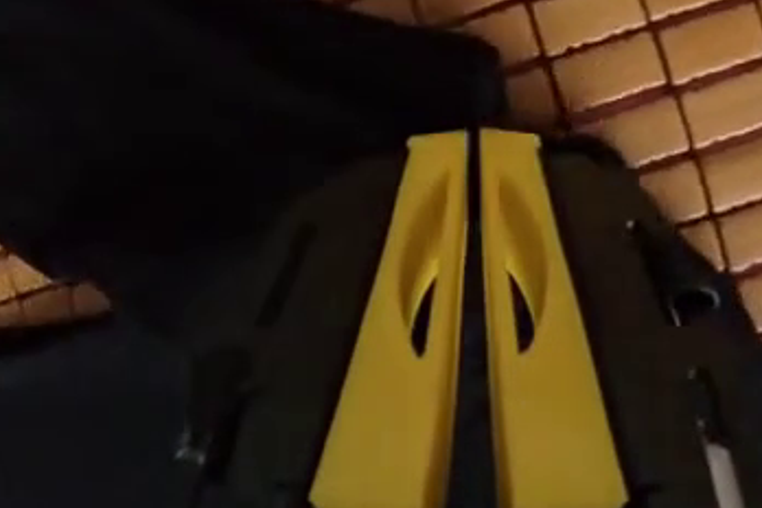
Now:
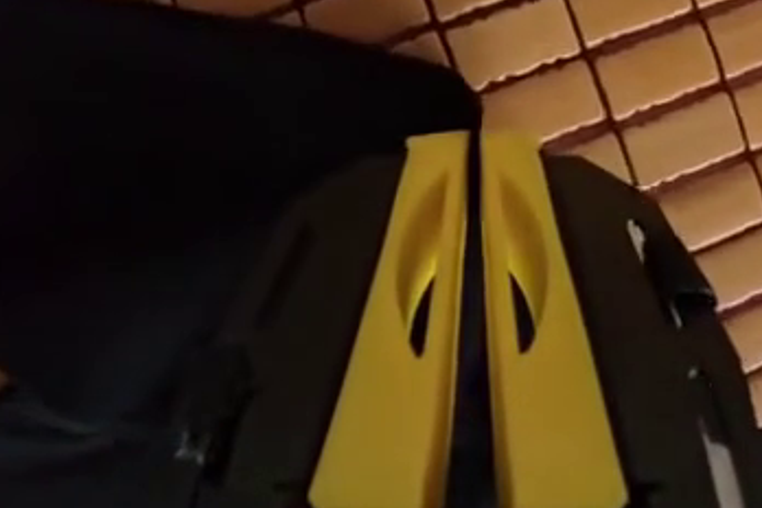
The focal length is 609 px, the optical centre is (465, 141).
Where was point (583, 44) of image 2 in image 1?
[648, 18]
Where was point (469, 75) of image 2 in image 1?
[549, 42]
